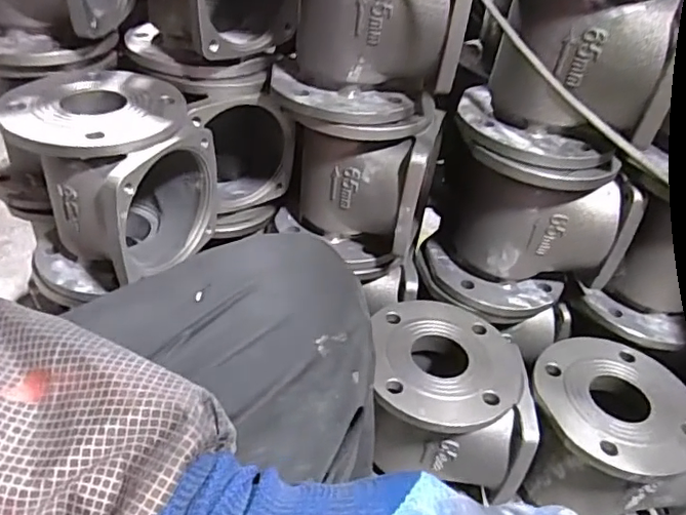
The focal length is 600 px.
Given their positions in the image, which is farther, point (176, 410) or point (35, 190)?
point (35, 190)

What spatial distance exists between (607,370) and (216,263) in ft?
1.675

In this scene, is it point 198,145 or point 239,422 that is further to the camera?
point 198,145

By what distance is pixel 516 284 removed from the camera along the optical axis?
0.739 metres

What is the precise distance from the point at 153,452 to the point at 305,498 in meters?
0.060

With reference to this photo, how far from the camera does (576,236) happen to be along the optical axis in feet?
2.207

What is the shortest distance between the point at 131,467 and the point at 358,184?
1.681 ft

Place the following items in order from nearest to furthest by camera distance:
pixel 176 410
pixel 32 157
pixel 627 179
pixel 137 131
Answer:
pixel 176 410 < pixel 137 131 < pixel 627 179 < pixel 32 157

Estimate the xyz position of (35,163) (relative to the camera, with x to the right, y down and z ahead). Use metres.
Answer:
(-0.406, -0.124, 0.796)

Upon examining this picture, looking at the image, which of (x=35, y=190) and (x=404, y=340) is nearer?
(x=404, y=340)

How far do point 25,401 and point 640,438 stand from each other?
578 mm

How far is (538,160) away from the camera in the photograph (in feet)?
1.955

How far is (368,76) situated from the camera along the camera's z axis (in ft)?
2.092

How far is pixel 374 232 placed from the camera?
0.736m

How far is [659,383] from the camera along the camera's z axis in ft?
2.189

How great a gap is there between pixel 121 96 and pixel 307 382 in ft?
1.507

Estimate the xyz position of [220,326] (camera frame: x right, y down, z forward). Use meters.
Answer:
(-0.061, 0.035, 0.301)

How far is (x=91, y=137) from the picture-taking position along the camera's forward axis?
56.6 cm

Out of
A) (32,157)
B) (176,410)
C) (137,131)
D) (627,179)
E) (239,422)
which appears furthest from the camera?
(32,157)

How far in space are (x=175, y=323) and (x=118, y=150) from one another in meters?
0.322

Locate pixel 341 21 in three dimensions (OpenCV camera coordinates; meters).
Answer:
(-0.001, -0.239, 0.609)

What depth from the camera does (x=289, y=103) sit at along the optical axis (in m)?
0.648

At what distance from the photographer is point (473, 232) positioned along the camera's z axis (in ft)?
2.335
